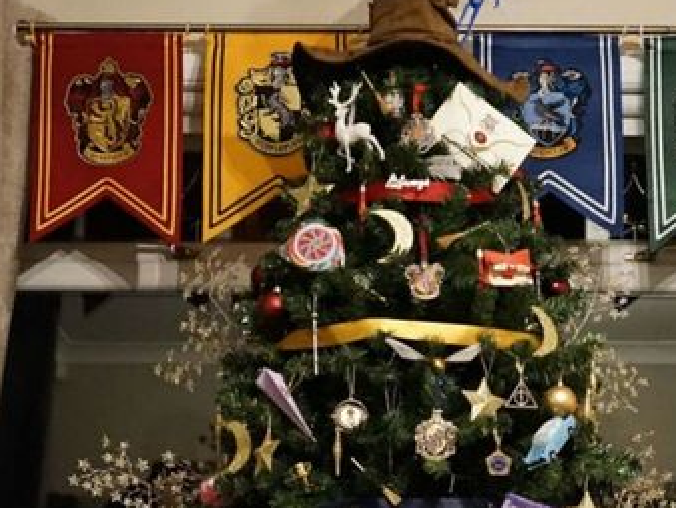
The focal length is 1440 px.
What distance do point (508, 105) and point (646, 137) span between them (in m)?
0.41

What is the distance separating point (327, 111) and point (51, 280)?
936 mm

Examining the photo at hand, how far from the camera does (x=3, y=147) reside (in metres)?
3.20

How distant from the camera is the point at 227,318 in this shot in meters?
3.23

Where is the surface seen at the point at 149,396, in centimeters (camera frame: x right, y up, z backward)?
(-44, -33, -339)

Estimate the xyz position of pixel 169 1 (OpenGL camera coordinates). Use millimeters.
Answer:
(-400, 602, -3455)

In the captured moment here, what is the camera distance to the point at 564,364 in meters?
2.56

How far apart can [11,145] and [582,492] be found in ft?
4.91

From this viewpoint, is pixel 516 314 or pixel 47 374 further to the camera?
pixel 47 374

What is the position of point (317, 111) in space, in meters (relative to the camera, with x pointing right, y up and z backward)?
(-0.04, 0.28, -2.85)

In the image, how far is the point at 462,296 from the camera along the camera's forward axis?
8.41ft

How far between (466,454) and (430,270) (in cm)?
33

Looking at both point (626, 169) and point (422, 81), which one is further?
point (626, 169)

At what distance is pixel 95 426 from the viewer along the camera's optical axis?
3406mm

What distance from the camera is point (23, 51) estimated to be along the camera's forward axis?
3272 millimetres

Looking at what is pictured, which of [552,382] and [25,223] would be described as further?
[25,223]

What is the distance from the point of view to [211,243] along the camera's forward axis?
133 inches

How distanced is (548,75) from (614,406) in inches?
30.5

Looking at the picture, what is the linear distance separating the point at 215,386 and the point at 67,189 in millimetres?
568

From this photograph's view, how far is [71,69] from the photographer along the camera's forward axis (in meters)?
3.29

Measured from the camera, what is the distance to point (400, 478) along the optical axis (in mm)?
2484
